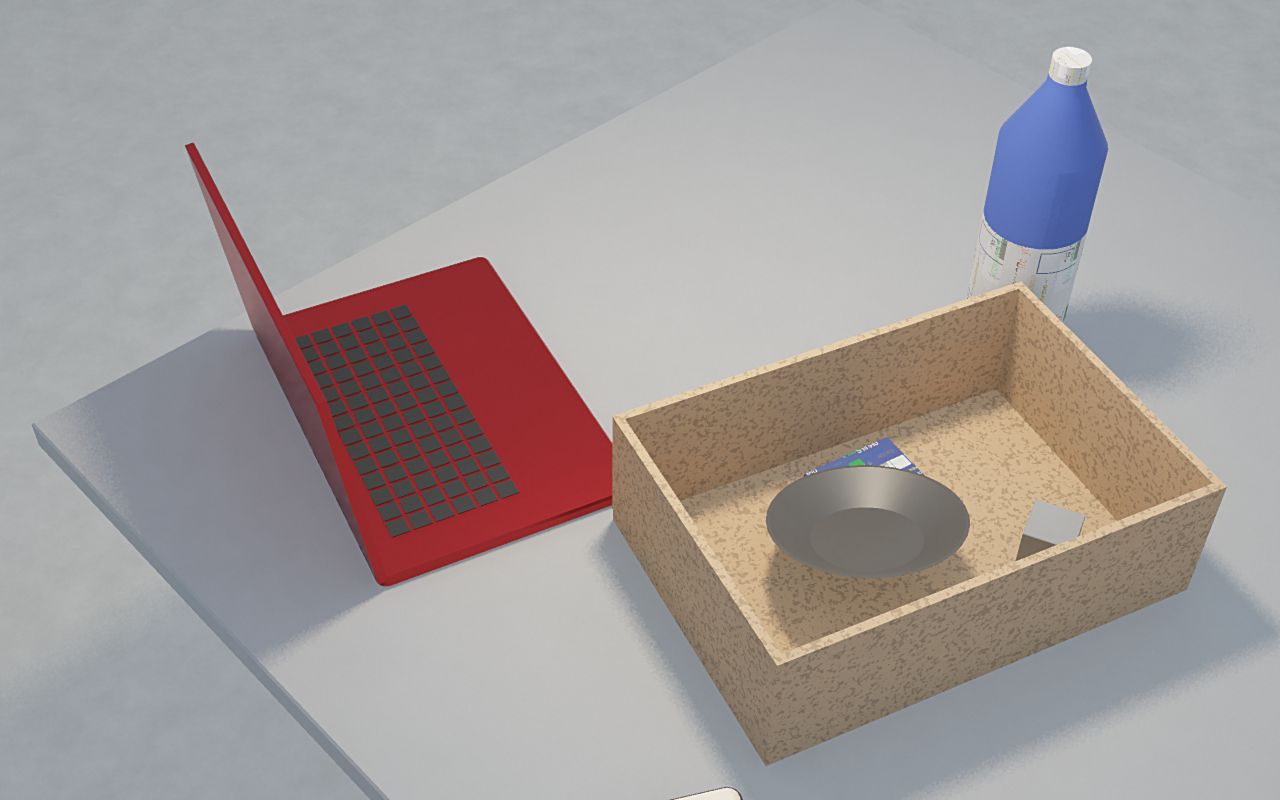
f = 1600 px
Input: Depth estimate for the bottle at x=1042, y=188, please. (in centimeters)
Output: 128 centimeters
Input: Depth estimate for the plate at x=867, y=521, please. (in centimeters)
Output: 126 centimeters
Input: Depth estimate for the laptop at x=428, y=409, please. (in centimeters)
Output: 139 centimeters
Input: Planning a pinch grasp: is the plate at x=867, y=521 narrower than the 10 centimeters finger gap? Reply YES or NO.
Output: NO
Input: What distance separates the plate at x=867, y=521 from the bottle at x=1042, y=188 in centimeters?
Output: 30 centimeters
